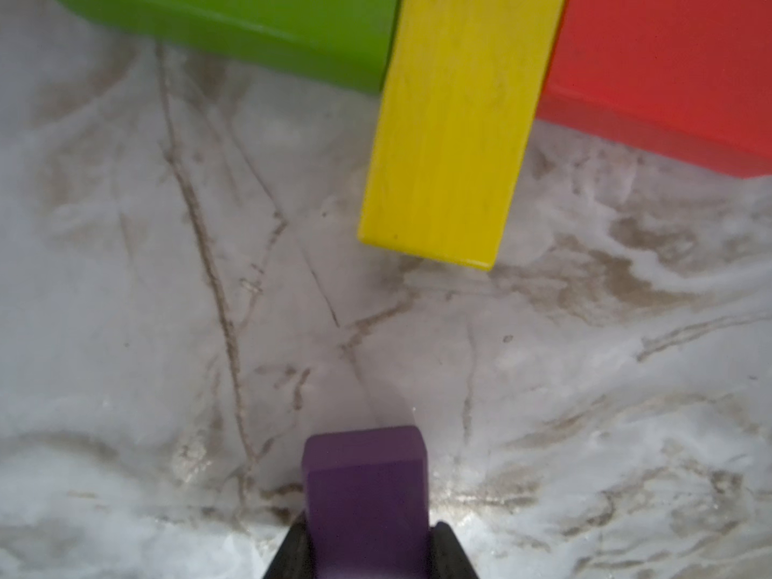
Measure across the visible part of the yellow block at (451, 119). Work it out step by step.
True size: about 2.8 cm
Edge pixels: (381, 106), (527, 135)
Apparent size = sqrt((527 - 381)^2 + (135 - 106)^2) = 149 px
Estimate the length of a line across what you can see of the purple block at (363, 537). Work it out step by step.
True size: about 2.7 cm
Edge pixels: (311, 539), (428, 536)
Apparent size = sqrt((428 - 311)^2 + (539 - 536)^2) = 117 px
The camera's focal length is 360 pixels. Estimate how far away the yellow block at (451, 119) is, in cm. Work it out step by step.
Distance = focal length * true size / apparent size = 360 * 2.8 / 149 = 6.8 cm
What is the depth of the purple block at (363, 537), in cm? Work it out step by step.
Distance = focal length * true size / apparent size = 360 * 2.7 / 117 = 8.3 cm
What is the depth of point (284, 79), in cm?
7.6
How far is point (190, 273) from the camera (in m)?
0.084
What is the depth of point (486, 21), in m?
0.064
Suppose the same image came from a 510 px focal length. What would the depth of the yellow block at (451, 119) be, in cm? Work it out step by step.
Distance = focal length * true size / apparent size = 510 * 2.8 / 149 = 9.6 cm
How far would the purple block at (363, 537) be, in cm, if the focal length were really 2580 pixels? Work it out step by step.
Distance = focal length * true size / apparent size = 2580 * 2.7 / 117 = 59.5 cm
